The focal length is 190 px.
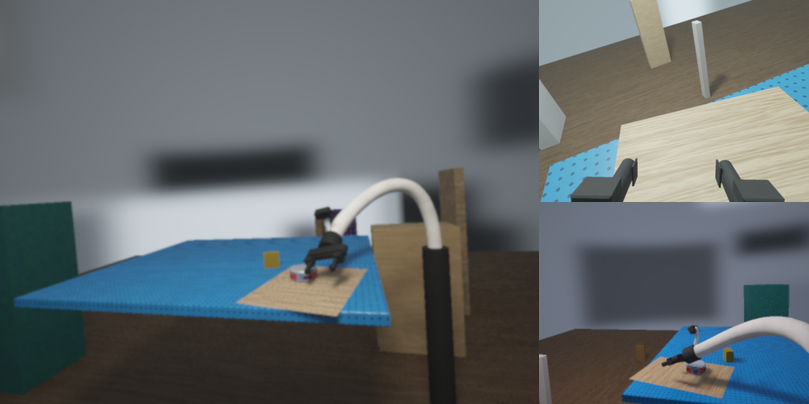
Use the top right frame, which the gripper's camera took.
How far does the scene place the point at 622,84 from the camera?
2.494 m

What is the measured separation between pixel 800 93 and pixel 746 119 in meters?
0.098

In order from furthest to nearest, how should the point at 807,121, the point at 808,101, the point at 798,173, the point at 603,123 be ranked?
the point at 603,123
the point at 808,101
the point at 807,121
the point at 798,173

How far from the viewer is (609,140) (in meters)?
1.672

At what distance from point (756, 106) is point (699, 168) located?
131 millimetres

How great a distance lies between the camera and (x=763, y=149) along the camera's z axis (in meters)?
0.217

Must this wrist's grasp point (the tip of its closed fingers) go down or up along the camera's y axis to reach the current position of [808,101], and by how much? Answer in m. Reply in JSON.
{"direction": "up", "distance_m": 0.056}

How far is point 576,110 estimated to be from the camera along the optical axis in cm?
219.6

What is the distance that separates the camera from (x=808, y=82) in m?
0.296

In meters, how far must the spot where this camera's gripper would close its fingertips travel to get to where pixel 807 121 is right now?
0.185

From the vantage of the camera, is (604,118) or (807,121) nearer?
(807,121)

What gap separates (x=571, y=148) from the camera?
66.33 inches

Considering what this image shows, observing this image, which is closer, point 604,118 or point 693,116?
point 693,116

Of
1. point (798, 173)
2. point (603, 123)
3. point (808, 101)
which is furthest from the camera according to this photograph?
point (603, 123)

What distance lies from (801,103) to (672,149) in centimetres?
19.0

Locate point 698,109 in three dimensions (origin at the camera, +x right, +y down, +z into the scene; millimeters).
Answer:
(40, 14, 299)

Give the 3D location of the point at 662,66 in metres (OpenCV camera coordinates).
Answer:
(-0.165, -0.495, 2.692)

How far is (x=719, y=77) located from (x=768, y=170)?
6.631 feet

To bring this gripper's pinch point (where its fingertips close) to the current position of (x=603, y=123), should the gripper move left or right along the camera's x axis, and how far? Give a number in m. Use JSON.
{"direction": "left", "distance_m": 0.702}

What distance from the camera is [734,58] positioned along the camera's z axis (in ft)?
7.925

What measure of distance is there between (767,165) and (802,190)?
3.6 cm

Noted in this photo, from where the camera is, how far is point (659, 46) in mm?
2577

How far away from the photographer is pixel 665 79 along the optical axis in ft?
7.745

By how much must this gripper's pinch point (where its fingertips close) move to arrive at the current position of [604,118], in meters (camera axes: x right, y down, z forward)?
(-0.720, 0.120, 1.797)

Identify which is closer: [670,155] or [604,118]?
[670,155]

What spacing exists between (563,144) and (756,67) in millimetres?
2144

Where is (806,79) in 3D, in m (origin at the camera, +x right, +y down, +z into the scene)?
(0.213, -0.034, 0.304)
